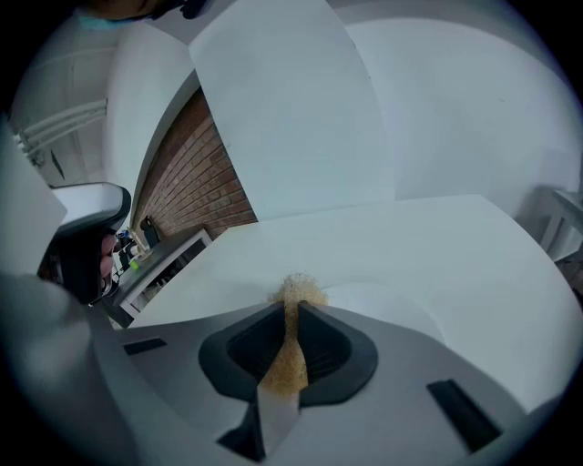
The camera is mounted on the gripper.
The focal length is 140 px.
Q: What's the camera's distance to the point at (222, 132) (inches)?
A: 12.5 in or so.
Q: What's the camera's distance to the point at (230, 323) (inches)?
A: 2.5 in or so.
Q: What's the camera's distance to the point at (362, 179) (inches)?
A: 10.7 in or so.
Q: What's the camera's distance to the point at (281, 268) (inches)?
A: 8.9 in or so.
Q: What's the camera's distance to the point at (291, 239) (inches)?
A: 11.4 in or so.
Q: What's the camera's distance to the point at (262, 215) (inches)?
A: 17.1 in or so.
